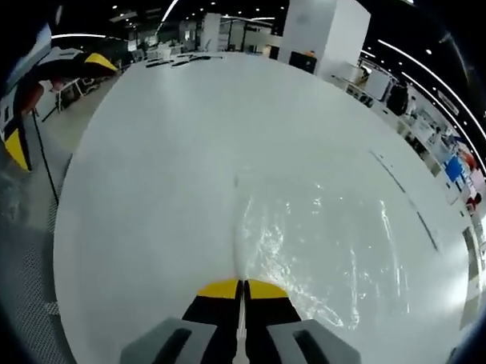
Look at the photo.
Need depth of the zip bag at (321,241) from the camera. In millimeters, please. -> 151 mm
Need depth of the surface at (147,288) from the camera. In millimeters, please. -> 99 mm
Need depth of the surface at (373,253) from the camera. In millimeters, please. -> 146 mm
